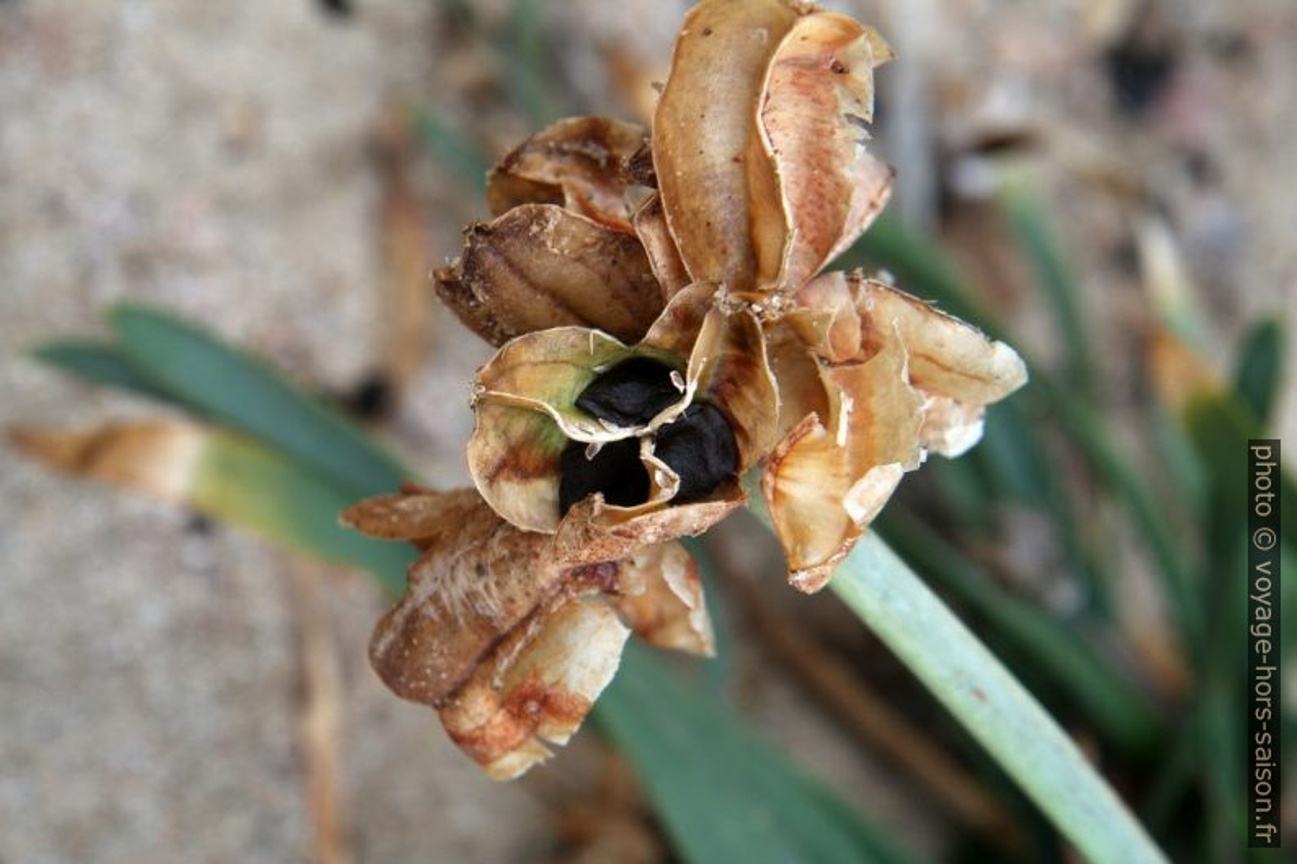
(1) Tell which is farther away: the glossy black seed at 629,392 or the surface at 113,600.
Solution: The surface at 113,600.
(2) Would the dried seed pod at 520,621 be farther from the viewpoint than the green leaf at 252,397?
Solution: No.
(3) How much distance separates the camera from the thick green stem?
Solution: Around 0.198 meters.
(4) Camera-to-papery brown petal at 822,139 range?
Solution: Around 0.189 meters.
